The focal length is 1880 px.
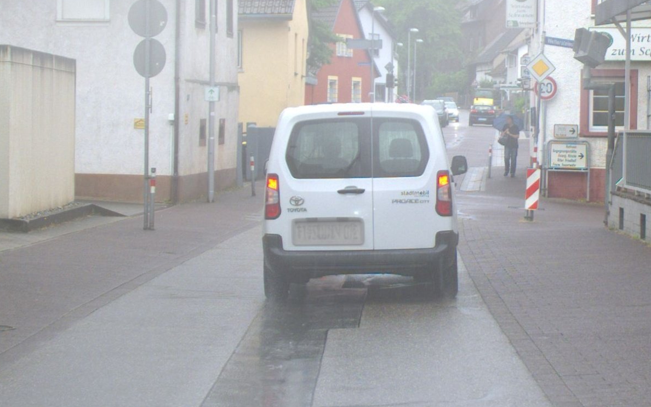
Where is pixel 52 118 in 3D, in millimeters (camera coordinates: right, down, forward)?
(-4138, -1280, 28607)

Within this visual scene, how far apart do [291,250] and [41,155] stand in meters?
11.9

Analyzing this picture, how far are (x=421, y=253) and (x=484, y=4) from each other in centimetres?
1893

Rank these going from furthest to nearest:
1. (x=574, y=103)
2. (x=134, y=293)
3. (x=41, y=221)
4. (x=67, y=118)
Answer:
(x=574, y=103) > (x=67, y=118) > (x=41, y=221) > (x=134, y=293)

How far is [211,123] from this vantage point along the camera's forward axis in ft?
128

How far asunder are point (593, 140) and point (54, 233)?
21574mm

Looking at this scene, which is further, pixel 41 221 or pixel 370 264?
pixel 41 221

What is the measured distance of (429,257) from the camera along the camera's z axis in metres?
16.3

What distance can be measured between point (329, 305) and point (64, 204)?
1411 cm

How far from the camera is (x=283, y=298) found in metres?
16.4

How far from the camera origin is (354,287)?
1645cm

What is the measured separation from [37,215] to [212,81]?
11.9 meters

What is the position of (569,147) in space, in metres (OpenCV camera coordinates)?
(5.88, -1.36, 45.17)

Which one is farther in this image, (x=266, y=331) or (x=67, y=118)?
(x=67, y=118)

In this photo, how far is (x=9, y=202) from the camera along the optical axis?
26.5m

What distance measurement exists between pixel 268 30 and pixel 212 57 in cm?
1465

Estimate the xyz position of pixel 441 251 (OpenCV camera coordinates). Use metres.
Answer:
(1.02, 0.42, 16.41)

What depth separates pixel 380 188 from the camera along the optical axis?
53.7ft

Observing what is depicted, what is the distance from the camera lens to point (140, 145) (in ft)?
125

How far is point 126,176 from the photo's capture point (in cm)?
3828

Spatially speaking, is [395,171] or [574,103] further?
[574,103]

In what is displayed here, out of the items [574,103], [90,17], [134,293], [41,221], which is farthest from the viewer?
[574,103]

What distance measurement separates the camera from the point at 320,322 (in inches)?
646
